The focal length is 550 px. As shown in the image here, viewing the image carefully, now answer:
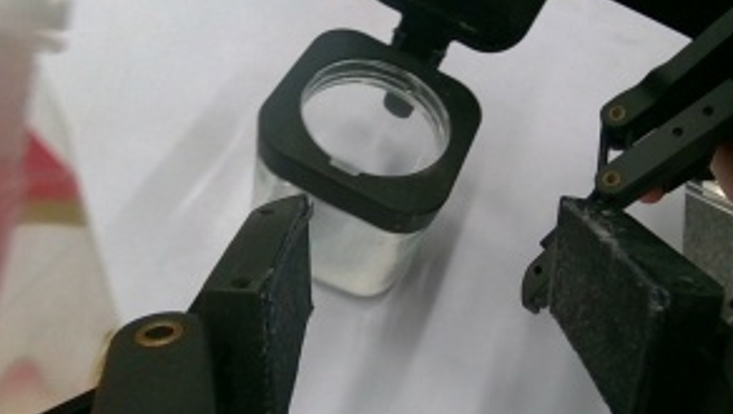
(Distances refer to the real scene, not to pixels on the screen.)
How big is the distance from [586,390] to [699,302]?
210 millimetres

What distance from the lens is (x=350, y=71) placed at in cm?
21.9

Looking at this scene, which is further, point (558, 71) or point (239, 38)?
point (558, 71)

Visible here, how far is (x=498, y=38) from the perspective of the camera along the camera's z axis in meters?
0.213

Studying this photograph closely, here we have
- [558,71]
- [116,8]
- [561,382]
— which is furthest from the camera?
[558,71]

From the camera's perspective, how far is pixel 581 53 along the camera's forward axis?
379 mm

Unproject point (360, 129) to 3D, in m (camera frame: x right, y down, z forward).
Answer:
(-0.003, -0.043, 0.304)

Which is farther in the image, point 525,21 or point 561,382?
point 561,382

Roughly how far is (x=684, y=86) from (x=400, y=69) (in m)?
0.101

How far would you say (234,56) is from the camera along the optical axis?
309 mm

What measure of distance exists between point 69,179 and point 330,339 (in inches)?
5.45

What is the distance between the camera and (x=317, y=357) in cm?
23.3

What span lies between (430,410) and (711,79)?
16.4 cm

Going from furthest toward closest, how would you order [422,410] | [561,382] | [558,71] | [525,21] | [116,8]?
[558,71], [116,8], [561,382], [422,410], [525,21]

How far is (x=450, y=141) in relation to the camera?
0.204 m

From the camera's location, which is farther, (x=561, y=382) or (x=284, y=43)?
(x=284, y=43)

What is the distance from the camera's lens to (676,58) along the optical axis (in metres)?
0.170

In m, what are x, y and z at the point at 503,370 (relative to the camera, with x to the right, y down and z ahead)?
(0.064, 0.076, 0.249)

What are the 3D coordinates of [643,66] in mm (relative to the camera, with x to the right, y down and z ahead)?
(199, -100, 387)

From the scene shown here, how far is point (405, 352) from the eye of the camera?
0.243 meters

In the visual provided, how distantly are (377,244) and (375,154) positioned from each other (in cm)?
9.7

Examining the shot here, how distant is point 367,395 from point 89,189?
0.156m

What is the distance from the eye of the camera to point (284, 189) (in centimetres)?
19.9
